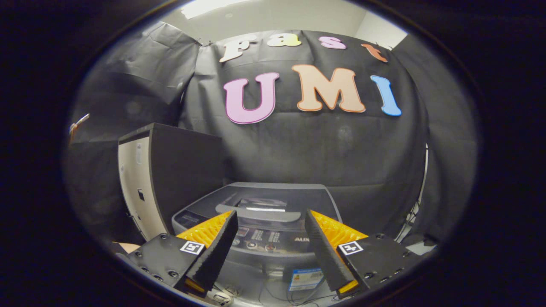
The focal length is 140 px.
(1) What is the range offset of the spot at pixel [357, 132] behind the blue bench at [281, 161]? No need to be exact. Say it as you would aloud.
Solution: can't see any blue bench
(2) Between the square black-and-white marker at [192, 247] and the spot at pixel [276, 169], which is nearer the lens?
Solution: the square black-and-white marker at [192, 247]
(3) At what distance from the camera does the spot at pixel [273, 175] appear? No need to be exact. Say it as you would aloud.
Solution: sixty-two centimetres
